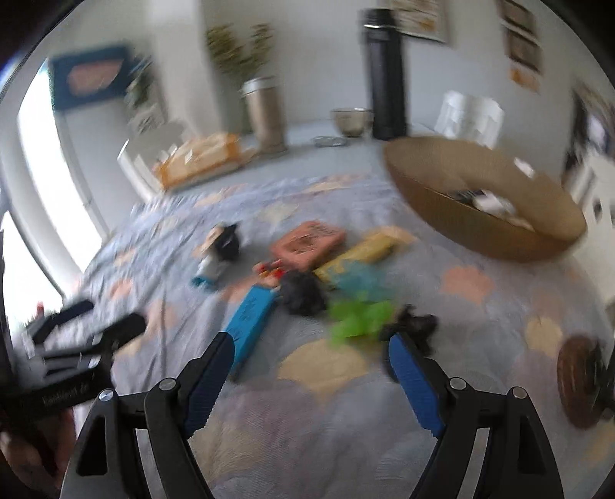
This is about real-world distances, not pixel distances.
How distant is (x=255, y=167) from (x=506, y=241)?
449 mm

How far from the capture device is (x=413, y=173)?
271 millimetres

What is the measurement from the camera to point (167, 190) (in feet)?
1.392

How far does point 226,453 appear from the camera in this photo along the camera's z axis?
10.5cm

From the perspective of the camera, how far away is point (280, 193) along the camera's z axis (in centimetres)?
33.0

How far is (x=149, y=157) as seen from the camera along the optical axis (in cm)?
55.2

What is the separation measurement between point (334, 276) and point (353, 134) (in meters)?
0.532

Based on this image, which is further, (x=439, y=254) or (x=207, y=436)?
(x=439, y=254)

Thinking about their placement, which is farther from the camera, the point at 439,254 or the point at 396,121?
the point at 396,121

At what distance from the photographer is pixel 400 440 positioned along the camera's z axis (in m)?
0.102

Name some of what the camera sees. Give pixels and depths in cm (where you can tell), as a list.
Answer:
- brown disc (580, 384)
- blue box (250, 319): 16.5 cm

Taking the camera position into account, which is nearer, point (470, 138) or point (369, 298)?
point (369, 298)

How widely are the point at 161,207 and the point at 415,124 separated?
2.968ft

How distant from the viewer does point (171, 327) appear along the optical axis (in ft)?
0.591

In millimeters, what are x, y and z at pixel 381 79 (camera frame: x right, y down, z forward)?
(171, -460, 403)

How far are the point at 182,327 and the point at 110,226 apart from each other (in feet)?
3.378

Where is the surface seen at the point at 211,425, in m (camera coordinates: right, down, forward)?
(-0.063, 0.098, 0.119)

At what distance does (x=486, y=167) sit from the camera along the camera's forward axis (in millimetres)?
261
